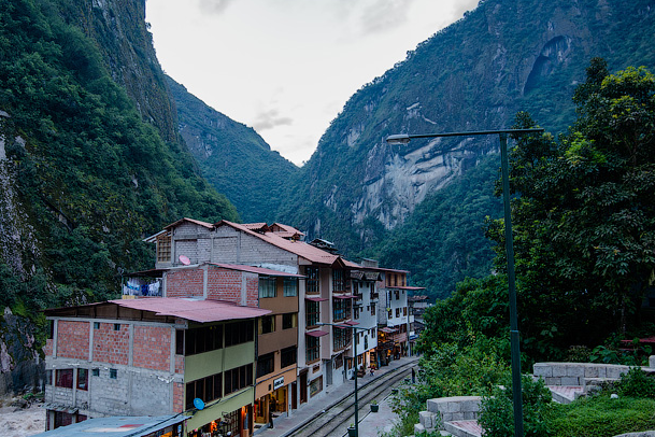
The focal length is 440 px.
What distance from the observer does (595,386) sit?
13.6 m

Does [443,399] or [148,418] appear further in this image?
[148,418]

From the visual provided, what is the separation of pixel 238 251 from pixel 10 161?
1162 inches

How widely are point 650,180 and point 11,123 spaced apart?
184 feet

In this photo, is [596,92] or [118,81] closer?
[596,92]

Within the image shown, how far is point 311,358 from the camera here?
111 feet

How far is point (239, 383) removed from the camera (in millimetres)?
23716

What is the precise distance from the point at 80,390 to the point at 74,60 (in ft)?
190

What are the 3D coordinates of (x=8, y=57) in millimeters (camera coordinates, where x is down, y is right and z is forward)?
(-19448, -38748, 50261)

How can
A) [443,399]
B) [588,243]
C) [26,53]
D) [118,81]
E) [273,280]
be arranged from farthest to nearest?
[118,81], [26,53], [273,280], [588,243], [443,399]

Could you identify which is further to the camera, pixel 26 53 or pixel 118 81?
pixel 118 81

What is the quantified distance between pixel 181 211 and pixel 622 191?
56500 millimetres

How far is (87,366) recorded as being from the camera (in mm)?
20466

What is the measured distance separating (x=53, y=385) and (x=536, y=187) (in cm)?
2525

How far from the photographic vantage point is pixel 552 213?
846 inches

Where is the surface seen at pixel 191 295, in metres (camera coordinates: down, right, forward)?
(5.05, -8.91, 27.73)

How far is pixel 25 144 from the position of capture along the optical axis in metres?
46.6

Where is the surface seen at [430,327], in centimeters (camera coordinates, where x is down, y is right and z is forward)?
(854, 775, 3503)

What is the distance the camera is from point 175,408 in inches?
741

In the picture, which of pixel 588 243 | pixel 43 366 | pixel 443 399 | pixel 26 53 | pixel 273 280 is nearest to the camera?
pixel 443 399

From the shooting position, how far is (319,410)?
101 feet

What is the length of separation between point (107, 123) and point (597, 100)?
57853 millimetres

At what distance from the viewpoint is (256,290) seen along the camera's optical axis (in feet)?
85.5
